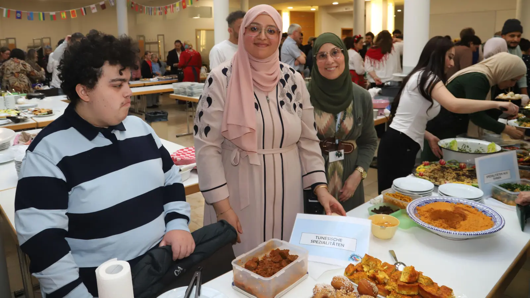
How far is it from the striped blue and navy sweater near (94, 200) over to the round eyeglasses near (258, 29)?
0.94 metres.
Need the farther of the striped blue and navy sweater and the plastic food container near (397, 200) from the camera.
The plastic food container.
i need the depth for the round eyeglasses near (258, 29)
2.23 metres.
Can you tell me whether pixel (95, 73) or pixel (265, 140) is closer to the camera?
Pixel (95, 73).
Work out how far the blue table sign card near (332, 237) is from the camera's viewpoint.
2.00 metres.
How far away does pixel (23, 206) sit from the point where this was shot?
1.72 metres.
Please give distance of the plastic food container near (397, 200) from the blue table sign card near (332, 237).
0.43 metres.
